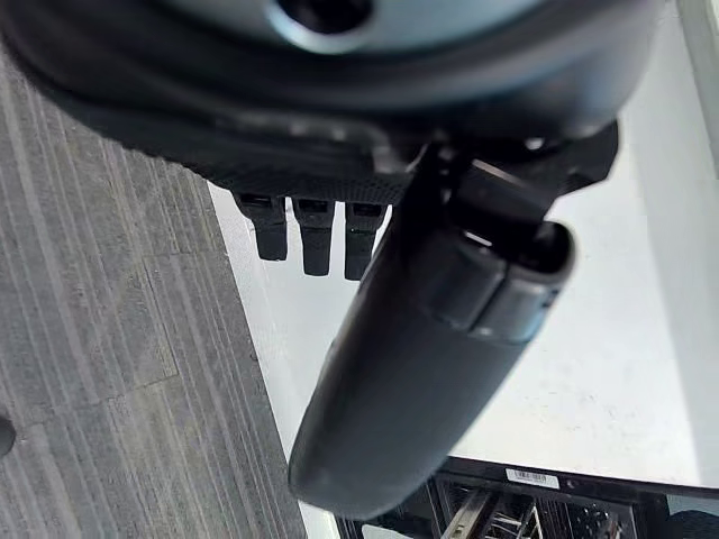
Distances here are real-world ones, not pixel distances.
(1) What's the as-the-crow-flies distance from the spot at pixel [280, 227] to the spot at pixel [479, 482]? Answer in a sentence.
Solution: A straight line from the spot at pixel [280, 227] to the spot at pixel [479, 482] would be 46.9 cm long.
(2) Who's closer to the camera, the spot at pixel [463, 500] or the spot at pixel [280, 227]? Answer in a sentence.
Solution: From the camera's viewpoint, the closer of the spot at pixel [463, 500] and the spot at pixel [280, 227] is the spot at pixel [280, 227].
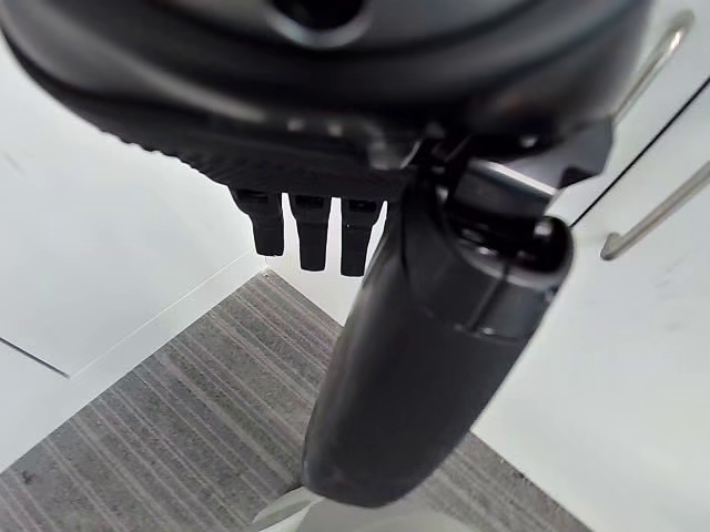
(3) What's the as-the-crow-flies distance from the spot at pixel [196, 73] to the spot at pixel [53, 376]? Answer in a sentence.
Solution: A straight line from the spot at pixel [196, 73] to the spot at pixel [53, 376] would be 66.1 cm long.
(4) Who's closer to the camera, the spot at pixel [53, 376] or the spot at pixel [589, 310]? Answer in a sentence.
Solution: From the camera's viewpoint, the closer of the spot at pixel [53, 376] and the spot at pixel [589, 310] is the spot at pixel [589, 310].
